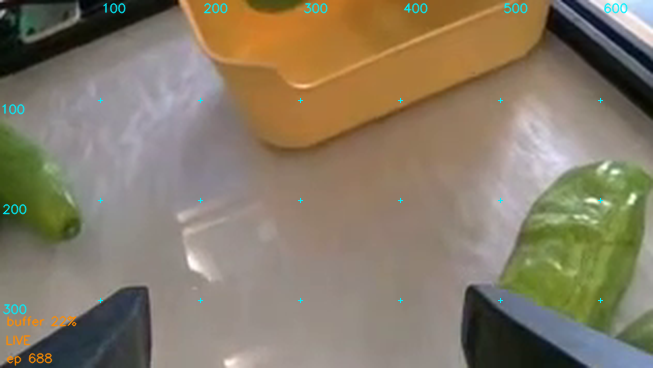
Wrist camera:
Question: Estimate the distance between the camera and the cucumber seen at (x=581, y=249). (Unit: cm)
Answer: That's 26.7 centimetres.

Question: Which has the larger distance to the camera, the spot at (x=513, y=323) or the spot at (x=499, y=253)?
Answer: The spot at (x=499, y=253) is more distant.

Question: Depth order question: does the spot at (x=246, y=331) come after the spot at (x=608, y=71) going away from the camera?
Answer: No

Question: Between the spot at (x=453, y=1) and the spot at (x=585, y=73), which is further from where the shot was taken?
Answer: The spot at (x=453, y=1), it's more distant.

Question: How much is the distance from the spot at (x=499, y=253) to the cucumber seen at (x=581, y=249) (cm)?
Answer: About 5.9 centimetres.

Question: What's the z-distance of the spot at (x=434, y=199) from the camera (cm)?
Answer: The camera is 35.2 centimetres from the spot at (x=434, y=199).

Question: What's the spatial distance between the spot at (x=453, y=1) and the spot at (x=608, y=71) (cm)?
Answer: The distance is about 11.6 centimetres.

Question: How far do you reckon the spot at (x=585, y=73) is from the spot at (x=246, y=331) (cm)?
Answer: Around 23.5 centimetres.

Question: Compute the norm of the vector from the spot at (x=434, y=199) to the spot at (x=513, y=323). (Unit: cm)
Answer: It's about 26.2 centimetres.

